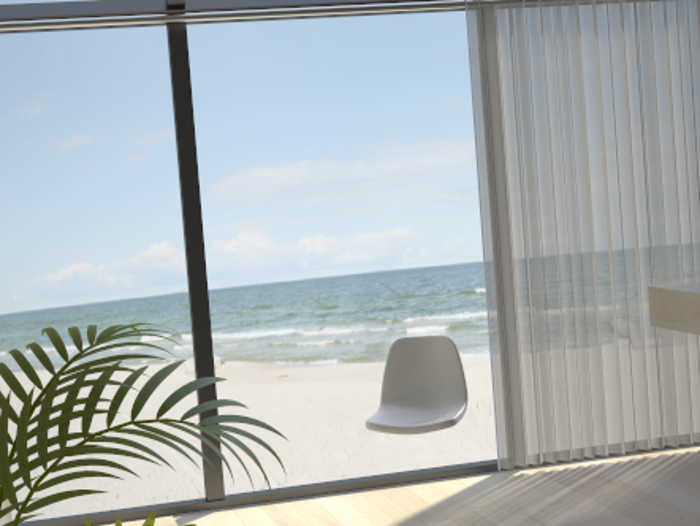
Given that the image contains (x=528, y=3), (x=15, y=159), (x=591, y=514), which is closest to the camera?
(x=591, y=514)

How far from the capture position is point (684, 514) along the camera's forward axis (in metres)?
5.31

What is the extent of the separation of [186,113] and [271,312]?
10.6 m

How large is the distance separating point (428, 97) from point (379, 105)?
0.58 meters

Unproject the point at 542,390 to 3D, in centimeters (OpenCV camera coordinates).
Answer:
(85, 56, 622)

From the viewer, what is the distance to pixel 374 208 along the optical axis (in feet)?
53.7

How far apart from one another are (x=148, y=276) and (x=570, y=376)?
34.1 ft

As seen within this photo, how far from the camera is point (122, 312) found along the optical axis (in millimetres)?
16030

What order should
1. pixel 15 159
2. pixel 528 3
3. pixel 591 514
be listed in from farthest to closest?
pixel 15 159, pixel 528 3, pixel 591 514

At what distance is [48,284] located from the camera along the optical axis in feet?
51.8

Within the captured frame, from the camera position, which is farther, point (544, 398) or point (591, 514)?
point (544, 398)

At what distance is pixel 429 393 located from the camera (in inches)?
229

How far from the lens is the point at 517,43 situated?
6121mm

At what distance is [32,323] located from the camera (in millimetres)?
15757

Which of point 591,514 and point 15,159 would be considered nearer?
point 591,514

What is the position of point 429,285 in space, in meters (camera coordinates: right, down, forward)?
(0.94, 0.27, 16.46)

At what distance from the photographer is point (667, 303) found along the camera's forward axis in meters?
6.03

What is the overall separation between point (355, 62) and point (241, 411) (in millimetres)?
4265

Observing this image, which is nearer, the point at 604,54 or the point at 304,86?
the point at 604,54

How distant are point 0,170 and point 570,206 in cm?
1059

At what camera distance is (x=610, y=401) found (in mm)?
6281

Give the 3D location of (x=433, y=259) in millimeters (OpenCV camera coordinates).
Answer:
(973, -47, 16424)

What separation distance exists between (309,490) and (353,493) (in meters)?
0.19
